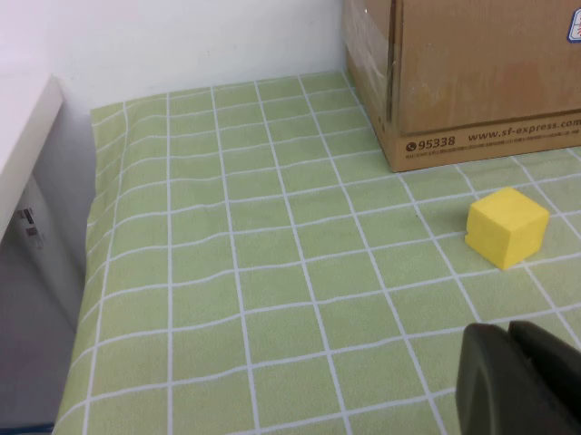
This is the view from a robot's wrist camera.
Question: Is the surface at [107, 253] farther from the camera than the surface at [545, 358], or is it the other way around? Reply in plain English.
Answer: Of the surface at [107, 253] and the surface at [545, 358], the one with the larger depth is the surface at [107, 253].

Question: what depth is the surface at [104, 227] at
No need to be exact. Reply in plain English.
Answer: The distance from the camera to the surface at [104, 227] is 47 cm.

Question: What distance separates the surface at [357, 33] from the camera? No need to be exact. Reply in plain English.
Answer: The camera is separated from the surface at [357, 33] by 51 cm.

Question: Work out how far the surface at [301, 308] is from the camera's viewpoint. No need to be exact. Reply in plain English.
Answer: The range from the camera to the surface at [301, 308] is 37 cm.

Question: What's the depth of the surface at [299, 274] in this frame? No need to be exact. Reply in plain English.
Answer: In this image, the depth of the surface at [299, 274] is roughly 39 cm.

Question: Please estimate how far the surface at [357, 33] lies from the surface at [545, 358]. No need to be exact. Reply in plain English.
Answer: Measured point to point, the surface at [357, 33] and the surface at [545, 358] are 46 cm apart.

